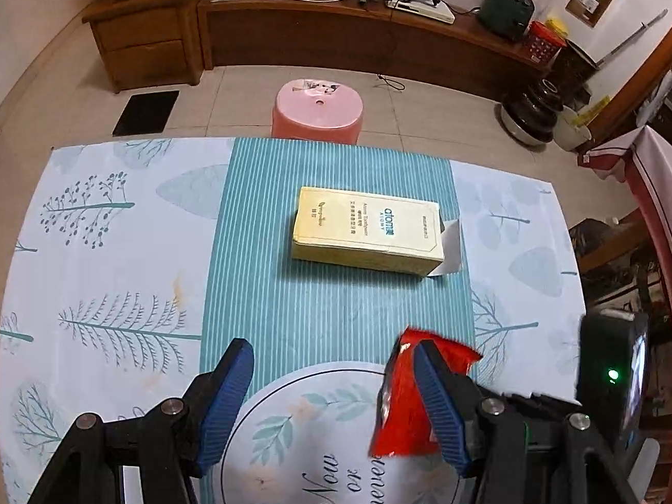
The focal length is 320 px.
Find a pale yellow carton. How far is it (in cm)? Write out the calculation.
Location: (369, 231)
Endpoints: (365, 268), (374, 194)
Size in pixels = sqrt((374 - 365)^2 + (268 - 194)^2) = 75 px
True size: about 6.2 cm
Distance from the camera = focal length * true size / size in pixels = 320 * 6.2 / 75 = 26.5 cm
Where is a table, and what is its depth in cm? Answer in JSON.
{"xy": [102, 254], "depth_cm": 24.0}
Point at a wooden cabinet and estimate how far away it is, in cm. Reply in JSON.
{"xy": [148, 33], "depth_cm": 91.8}
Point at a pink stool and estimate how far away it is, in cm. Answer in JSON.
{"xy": [318, 108], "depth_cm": 87.7}
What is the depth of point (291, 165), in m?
0.30
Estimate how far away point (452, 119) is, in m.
1.38
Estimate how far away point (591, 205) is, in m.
1.40
